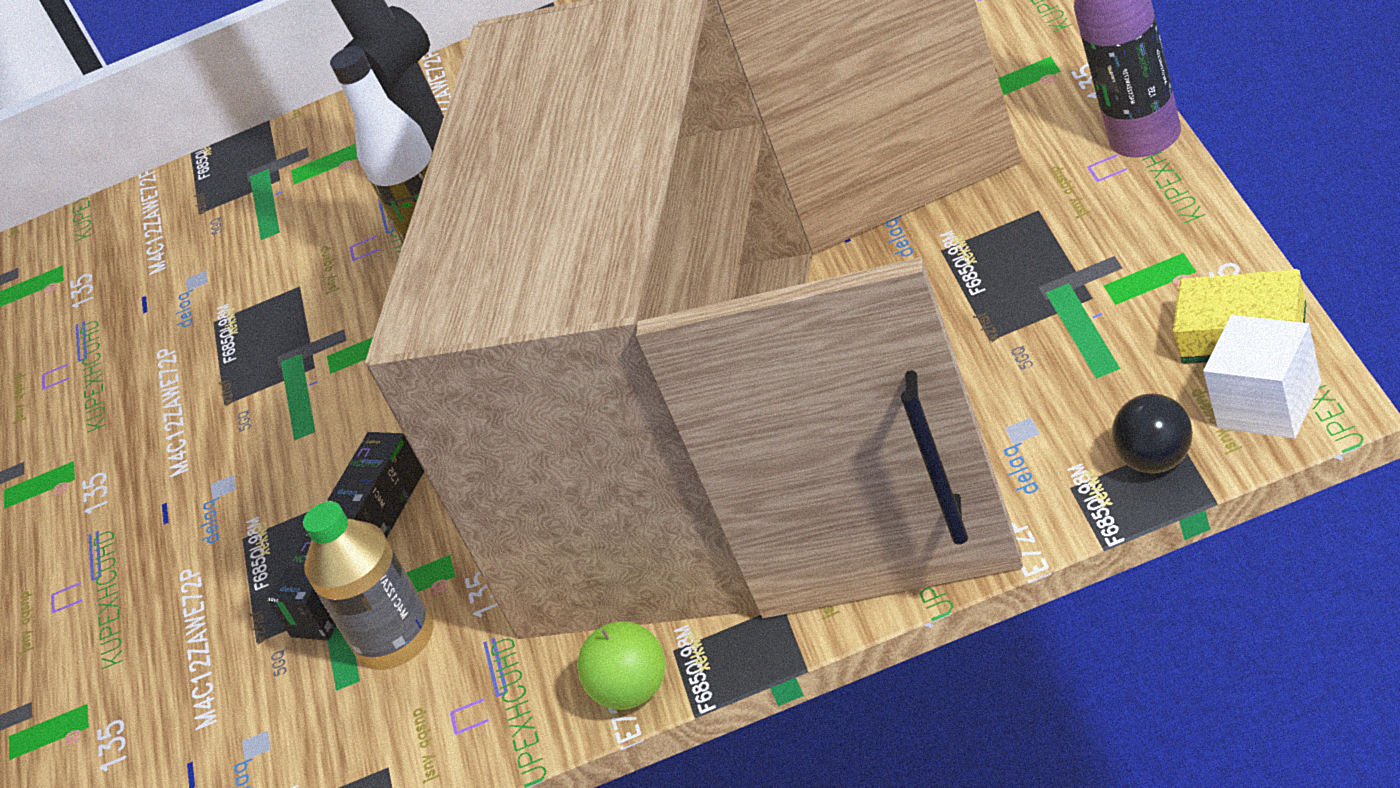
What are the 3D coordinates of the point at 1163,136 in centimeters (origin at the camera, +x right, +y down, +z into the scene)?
(37.7, -20.9, 203.9)

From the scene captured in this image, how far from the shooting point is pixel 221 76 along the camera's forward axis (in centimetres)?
248.0

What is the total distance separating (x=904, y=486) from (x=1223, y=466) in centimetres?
24.0

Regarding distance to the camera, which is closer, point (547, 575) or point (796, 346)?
point (796, 346)

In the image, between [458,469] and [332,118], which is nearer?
[458,469]

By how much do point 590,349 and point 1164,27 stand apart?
1962 millimetres

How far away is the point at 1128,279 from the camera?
6.389 ft

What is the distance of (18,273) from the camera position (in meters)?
2.46

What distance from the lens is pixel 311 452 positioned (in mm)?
2112

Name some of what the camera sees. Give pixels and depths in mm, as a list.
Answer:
- sponge [1227, 299]: 1843 mm
- bottle [365, 589]: 1839 mm

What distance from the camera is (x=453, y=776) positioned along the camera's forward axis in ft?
5.88

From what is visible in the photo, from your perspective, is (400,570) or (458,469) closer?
(458,469)

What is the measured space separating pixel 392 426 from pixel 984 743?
83.4 centimetres

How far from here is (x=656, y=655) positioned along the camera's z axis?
1.76 m

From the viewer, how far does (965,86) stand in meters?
2.03

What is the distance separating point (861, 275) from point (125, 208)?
3.681 feet

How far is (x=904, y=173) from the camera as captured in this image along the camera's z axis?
6.773 ft

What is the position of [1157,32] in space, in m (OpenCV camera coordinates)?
(0.363, -0.287, 1.993)
